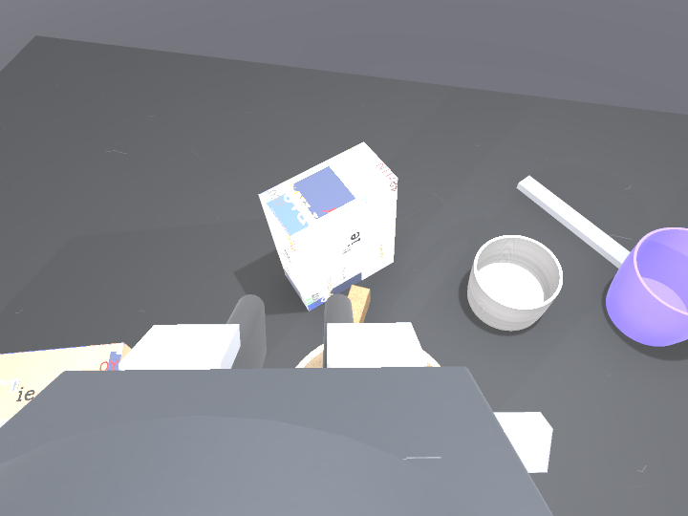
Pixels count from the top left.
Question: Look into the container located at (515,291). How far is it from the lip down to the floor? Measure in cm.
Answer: 3.8 cm

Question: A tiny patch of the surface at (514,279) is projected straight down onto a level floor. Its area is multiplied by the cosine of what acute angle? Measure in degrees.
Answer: 0°

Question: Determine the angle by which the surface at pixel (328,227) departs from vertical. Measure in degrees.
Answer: 0°

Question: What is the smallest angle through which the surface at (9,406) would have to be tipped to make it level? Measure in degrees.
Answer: 0°

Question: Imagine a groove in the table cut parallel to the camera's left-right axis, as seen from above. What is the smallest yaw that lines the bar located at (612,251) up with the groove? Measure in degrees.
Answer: 54°

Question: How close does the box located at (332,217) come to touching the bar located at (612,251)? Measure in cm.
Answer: 15.0 cm

